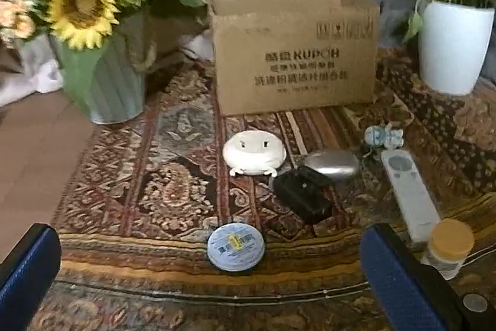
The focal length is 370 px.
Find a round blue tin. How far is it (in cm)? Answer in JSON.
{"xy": [235, 248], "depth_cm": 29.6}
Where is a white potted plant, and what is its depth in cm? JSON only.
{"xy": [454, 46], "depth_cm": 46.3}
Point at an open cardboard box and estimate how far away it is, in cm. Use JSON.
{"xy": [294, 58], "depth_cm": 46.8}
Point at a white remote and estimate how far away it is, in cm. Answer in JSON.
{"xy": [410, 194], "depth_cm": 32.6}
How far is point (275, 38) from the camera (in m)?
0.454
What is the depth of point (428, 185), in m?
0.346
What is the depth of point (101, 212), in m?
0.374
